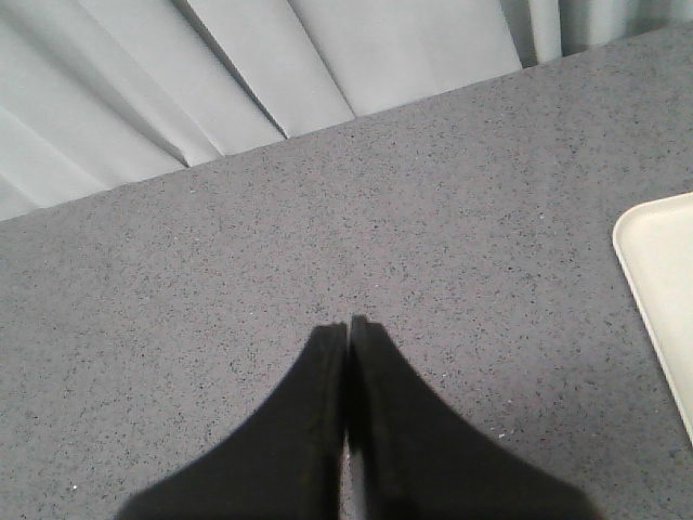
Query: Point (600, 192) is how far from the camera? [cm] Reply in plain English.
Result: Roughly 47.5 cm from the viewpoint.
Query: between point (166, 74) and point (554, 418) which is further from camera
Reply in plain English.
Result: Point (166, 74).
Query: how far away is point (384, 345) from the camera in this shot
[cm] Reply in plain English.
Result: The depth is 10.6 cm.
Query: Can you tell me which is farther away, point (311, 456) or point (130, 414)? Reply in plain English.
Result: Probably point (130, 414).
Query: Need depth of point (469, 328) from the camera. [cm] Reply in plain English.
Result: I'd say 45.0 cm.
